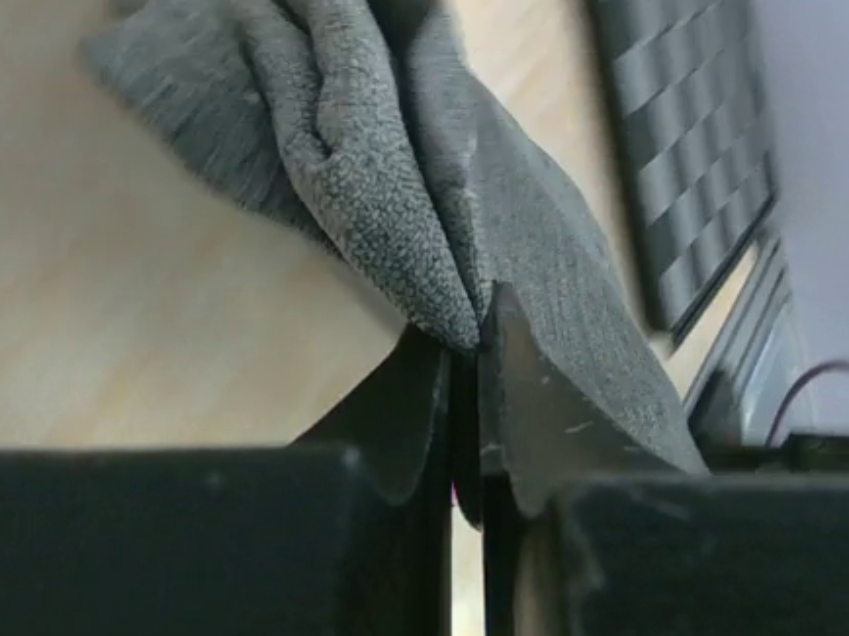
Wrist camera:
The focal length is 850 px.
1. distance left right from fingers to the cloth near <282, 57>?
left by 3.2 centimeters
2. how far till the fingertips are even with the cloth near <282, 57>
approx. 2.9 centimeters
